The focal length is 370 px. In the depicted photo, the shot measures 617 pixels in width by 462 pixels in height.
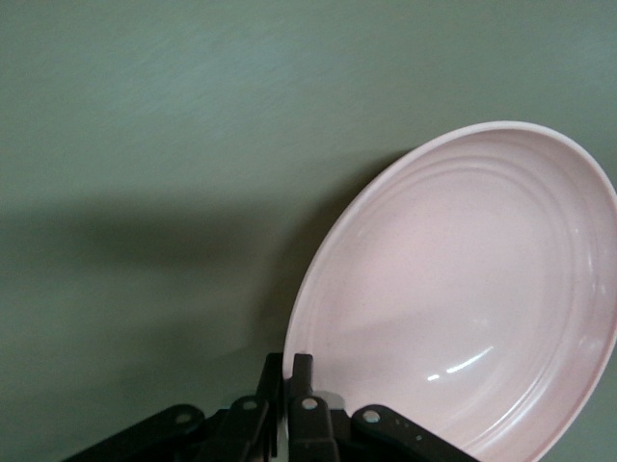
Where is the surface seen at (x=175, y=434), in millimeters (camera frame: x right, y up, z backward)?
(-38, -55, -103)

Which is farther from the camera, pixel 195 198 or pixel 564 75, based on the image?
pixel 564 75

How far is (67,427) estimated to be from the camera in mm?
151

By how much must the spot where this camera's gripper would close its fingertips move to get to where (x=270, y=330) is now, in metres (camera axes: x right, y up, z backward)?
(-0.008, 0.019, -0.004)

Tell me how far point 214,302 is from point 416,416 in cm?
11.4

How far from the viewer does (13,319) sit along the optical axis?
0.138 meters

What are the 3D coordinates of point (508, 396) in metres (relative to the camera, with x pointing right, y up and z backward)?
(0.104, -0.085, -0.196)

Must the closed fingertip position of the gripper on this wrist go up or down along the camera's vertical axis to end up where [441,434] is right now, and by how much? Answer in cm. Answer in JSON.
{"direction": "down", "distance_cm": 3.9}

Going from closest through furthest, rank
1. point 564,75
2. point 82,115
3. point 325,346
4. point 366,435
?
point 366,435 → point 82,115 → point 325,346 → point 564,75

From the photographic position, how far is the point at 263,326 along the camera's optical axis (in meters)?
0.167

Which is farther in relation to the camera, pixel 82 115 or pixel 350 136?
pixel 350 136

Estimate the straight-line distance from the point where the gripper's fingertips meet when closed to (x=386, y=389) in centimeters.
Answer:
4.8

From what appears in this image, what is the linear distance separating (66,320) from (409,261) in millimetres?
142

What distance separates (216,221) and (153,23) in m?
0.076

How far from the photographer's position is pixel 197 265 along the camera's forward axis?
0.153m

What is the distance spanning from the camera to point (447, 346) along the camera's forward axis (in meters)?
0.183

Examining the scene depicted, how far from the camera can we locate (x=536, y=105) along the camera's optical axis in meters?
0.187

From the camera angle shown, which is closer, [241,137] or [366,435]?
[366,435]

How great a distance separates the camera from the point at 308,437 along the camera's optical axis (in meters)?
0.095

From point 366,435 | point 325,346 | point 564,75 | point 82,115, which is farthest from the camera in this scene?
point 564,75

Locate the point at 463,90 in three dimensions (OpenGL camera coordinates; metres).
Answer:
(0.071, 0.068, -0.174)

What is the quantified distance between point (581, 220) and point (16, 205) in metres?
0.240

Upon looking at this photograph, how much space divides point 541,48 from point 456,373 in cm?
16.7

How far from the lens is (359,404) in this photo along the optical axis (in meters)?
0.171

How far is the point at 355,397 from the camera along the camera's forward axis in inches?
6.69

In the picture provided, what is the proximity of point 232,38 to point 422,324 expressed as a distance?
5.81 inches

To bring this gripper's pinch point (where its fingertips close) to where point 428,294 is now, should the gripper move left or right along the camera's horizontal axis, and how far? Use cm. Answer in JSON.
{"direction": "right", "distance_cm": 6.4}
